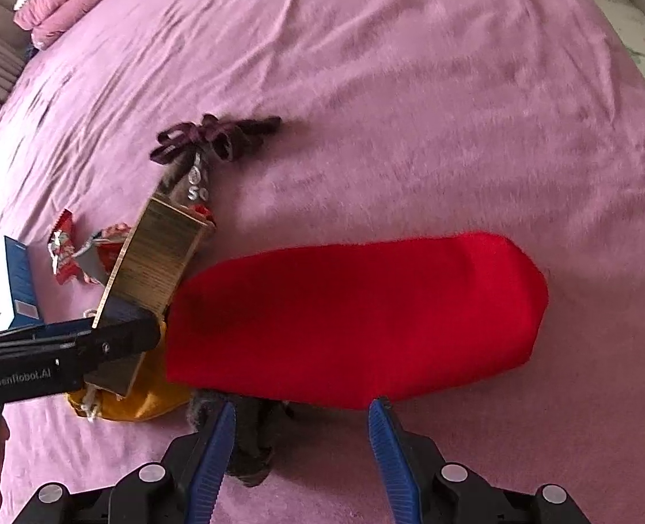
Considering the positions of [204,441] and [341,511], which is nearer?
[204,441]

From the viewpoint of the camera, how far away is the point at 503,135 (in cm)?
20.5

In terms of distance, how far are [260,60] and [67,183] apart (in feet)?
0.998

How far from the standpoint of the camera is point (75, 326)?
0.199m

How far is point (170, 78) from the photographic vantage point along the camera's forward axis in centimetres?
35.9

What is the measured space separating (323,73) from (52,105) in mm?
680

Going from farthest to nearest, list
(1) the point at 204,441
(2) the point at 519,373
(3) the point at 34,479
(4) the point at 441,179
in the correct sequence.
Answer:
(3) the point at 34,479 > (4) the point at 441,179 > (2) the point at 519,373 > (1) the point at 204,441

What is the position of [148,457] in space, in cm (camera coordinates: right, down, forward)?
(-12.9, 14.1, 20.9)

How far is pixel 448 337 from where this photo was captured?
5.57 inches

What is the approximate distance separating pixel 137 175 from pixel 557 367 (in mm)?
380

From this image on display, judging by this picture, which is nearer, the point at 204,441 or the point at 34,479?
the point at 204,441

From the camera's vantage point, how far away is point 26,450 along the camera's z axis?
10.63 inches

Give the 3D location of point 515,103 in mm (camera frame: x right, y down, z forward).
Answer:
(138, -119, 210)

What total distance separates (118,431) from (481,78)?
1.294 ft

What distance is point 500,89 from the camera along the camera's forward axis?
0.710ft

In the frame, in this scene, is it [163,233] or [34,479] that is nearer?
[163,233]

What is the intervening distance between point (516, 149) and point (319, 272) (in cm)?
15.3

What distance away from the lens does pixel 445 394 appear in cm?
16.7

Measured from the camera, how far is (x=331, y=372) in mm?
154

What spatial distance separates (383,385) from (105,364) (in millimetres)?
161

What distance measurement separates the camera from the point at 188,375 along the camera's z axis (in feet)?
0.555

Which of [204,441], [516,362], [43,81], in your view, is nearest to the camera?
[204,441]

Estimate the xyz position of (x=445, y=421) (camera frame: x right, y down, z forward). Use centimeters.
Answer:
(6.5, 8.0, 16.2)
